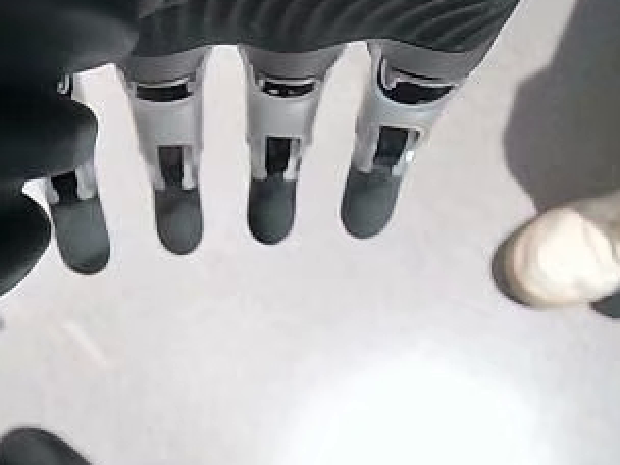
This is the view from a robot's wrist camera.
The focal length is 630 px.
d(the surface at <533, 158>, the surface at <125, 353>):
0.462 m
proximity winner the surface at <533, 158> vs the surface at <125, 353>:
The surface at <125, 353>
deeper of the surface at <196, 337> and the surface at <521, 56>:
The surface at <521, 56>
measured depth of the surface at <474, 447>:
0.599 m
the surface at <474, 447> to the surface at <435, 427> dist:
0.041 m
